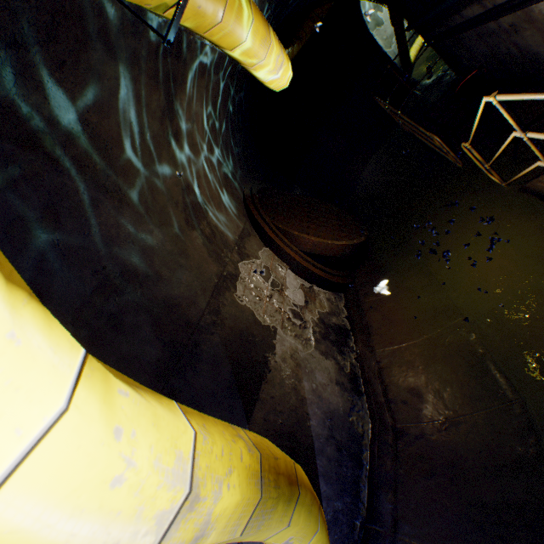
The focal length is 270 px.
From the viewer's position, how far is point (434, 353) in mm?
3832

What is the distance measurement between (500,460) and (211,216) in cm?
416

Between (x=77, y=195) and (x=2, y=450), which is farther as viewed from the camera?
(x=77, y=195)

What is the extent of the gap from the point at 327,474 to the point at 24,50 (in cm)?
390

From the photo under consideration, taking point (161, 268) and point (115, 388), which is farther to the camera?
point (161, 268)

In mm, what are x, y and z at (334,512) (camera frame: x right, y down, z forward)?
(616, 2367, 2682)

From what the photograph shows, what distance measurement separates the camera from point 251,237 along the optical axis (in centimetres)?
459

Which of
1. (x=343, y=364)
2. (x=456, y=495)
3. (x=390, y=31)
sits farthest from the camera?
(x=390, y=31)

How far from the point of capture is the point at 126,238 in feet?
7.09

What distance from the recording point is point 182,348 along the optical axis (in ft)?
8.06

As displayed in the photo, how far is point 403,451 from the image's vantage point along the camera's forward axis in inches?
124

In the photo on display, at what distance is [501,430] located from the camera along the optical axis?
278cm

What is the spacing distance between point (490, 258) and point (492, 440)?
2201mm

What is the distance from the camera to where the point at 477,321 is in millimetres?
3770

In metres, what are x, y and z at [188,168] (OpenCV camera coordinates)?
(-1.02, -1.26, 3.33)

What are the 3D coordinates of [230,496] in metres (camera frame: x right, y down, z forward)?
(-0.14, 0.77, 0.93)

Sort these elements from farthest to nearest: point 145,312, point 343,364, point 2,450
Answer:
point 343,364
point 145,312
point 2,450

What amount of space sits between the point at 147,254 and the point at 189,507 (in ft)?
6.40

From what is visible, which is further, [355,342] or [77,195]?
[355,342]

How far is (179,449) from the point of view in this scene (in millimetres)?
787

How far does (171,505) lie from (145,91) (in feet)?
9.07

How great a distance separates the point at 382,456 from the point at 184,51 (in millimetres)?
4876

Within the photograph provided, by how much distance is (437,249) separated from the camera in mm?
5188
